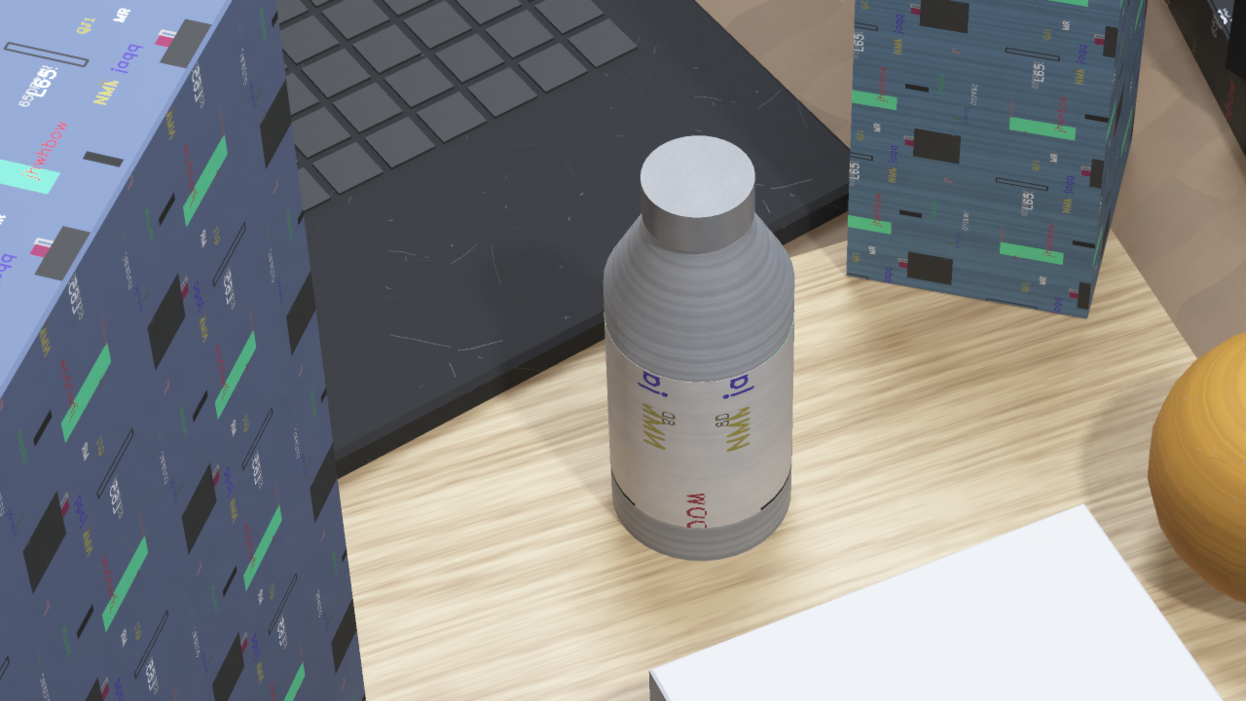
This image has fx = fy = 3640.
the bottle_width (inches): 2.0
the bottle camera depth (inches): 38.1
